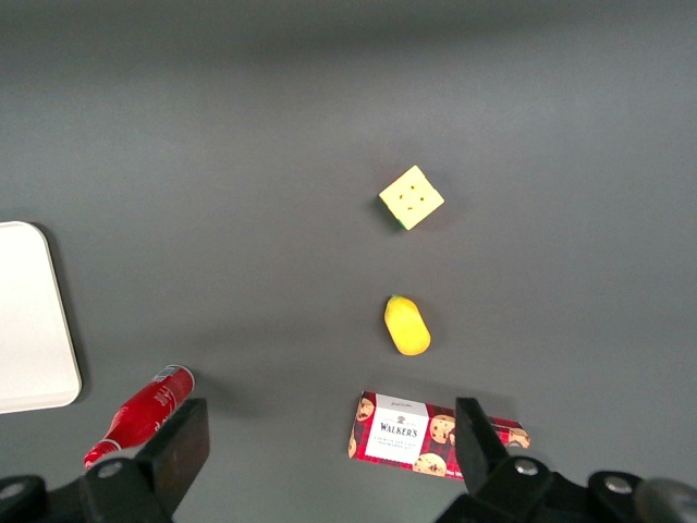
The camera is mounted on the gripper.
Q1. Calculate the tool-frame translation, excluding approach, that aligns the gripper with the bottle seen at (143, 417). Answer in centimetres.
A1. left 23.8 centimetres; down 17.1 centimetres

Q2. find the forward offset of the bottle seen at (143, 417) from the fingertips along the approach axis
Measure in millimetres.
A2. around 312 millimetres

